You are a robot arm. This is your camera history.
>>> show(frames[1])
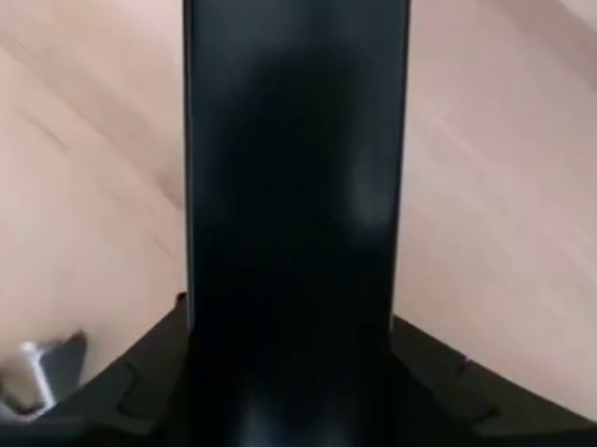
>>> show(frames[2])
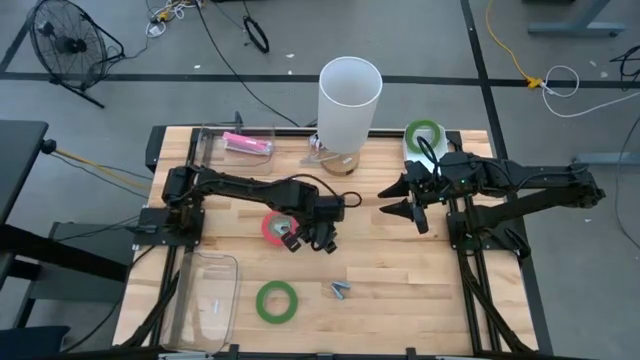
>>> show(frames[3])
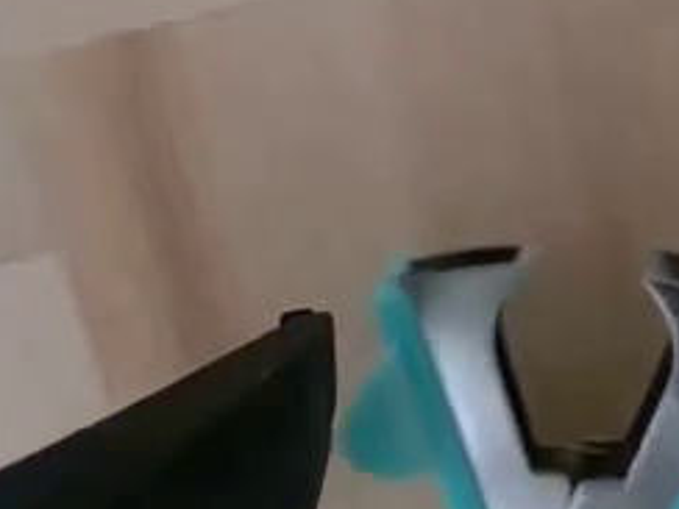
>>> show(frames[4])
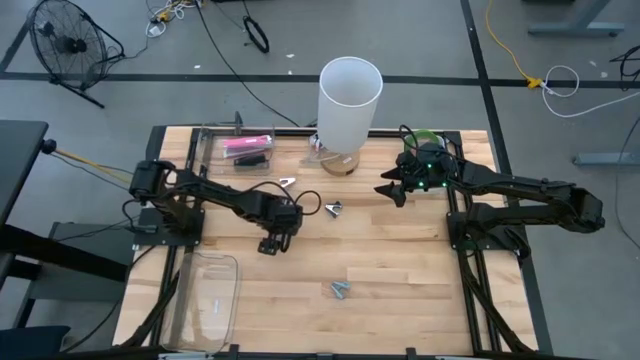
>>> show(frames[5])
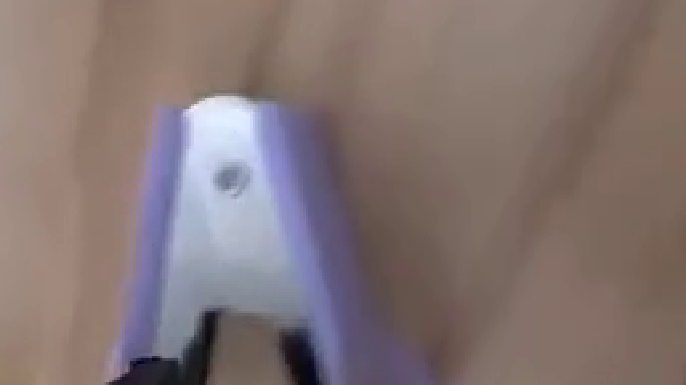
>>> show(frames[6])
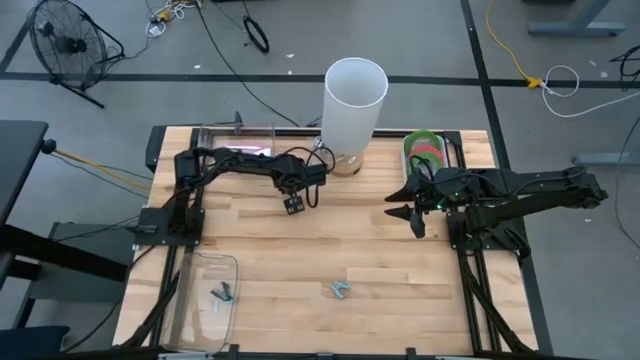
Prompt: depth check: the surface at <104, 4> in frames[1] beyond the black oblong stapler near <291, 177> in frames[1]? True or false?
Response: True

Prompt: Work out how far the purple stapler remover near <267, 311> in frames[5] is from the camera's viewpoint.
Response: 11 cm

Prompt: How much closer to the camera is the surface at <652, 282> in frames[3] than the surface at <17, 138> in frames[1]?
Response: 11 cm

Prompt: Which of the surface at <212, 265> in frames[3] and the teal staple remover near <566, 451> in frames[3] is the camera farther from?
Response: The surface at <212, 265> in frames[3]

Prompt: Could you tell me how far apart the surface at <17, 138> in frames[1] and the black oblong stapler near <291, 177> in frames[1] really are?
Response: 18 cm

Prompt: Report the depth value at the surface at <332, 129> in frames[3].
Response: 12 cm

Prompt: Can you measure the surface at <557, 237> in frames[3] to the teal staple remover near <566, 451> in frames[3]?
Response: 3 cm

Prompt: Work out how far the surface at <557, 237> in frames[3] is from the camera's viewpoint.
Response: 11 cm

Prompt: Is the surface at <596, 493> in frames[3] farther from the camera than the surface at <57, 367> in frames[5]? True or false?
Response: False

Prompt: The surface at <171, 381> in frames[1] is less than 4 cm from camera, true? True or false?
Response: False

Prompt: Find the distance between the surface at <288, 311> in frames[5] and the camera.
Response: 11 cm

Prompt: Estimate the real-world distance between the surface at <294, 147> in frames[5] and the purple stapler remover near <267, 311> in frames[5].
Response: 2 cm

